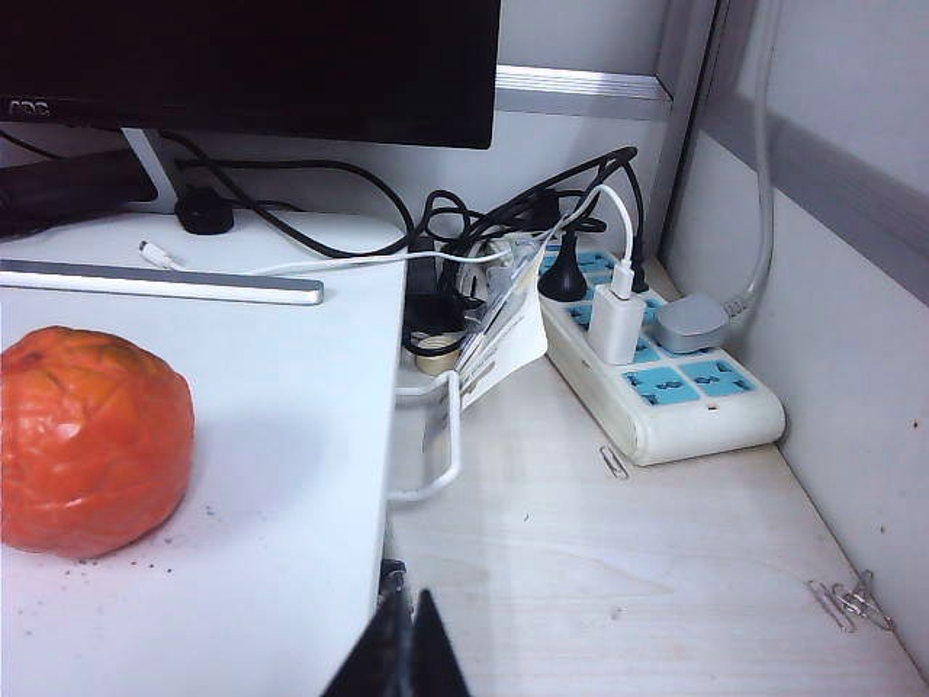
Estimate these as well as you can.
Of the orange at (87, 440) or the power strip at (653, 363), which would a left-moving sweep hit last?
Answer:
the orange
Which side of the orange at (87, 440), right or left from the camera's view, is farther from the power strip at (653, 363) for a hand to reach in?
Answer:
left
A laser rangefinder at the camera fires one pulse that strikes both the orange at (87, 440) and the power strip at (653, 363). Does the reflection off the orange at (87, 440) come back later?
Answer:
no
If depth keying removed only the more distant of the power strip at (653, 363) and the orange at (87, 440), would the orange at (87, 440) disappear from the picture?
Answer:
no
